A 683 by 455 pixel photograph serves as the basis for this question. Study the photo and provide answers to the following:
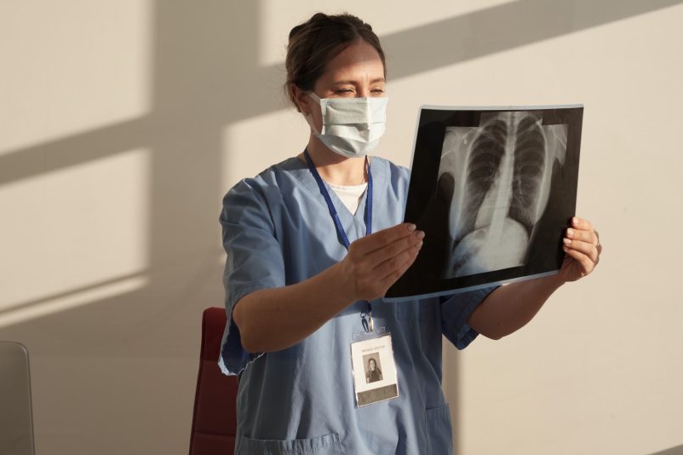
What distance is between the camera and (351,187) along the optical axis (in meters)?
1.34

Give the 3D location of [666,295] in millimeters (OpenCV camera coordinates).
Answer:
(928, 194, 2268)

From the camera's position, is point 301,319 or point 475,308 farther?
point 475,308

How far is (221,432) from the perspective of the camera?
1.74m

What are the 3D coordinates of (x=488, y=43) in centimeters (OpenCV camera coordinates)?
(40, -50, 217)

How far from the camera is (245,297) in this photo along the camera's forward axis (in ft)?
3.66

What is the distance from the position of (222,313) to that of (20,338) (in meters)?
0.68

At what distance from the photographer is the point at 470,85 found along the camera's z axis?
216 centimetres

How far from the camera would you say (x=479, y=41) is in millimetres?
2164

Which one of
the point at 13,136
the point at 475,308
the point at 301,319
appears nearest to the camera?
the point at 301,319

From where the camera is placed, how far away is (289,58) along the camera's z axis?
1.36 m

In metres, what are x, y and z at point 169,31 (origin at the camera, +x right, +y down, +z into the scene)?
(-0.45, -0.51, 2.02)

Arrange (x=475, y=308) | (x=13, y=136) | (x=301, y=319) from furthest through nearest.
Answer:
(x=13, y=136) > (x=475, y=308) > (x=301, y=319)

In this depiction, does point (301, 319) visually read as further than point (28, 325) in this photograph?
No

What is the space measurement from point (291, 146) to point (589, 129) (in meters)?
0.84

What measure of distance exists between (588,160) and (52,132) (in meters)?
1.46

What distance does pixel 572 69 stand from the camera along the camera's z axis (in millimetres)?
2196

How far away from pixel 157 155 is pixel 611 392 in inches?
56.8

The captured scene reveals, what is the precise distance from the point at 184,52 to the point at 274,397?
3.71ft

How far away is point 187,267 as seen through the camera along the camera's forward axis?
209cm

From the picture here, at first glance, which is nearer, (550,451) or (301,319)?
(301,319)

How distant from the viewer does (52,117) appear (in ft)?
6.52

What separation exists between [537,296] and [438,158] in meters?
0.32
